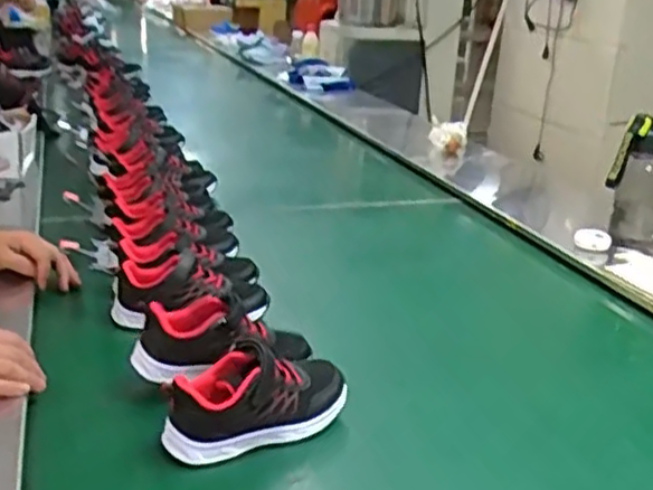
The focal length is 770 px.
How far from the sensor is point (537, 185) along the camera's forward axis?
261.2 cm

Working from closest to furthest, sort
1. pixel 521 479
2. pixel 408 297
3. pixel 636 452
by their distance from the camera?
1. pixel 521 479
2. pixel 636 452
3. pixel 408 297

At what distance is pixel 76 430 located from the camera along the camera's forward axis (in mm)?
701

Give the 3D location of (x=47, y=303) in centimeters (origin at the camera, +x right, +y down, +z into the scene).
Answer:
(-35.5, 7.5, 96.7)

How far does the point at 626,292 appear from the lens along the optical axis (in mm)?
1075

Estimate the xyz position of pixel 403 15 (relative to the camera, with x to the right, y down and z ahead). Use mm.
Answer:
(257, -772, 2599)

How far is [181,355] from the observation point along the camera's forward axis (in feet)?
2.53

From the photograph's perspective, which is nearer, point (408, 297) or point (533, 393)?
point (533, 393)

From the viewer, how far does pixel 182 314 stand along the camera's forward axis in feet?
2.61

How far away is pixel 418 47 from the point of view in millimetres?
2635

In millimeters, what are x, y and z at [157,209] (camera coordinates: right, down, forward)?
(-239, -50, 1077)

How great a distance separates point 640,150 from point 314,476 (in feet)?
2.47

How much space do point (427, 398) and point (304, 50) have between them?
6.576 feet

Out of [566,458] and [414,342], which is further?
[414,342]

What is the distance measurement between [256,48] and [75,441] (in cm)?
225.5

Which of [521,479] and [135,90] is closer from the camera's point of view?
[521,479]

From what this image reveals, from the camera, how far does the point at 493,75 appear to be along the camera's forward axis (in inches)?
109.57

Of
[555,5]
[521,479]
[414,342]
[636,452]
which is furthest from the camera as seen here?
[555,5]

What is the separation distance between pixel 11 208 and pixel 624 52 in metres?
1.75

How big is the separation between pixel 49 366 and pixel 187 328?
144 millimetres

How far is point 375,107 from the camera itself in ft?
8.51

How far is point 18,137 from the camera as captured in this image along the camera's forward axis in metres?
1.28

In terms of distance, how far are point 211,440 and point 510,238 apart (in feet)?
2.28
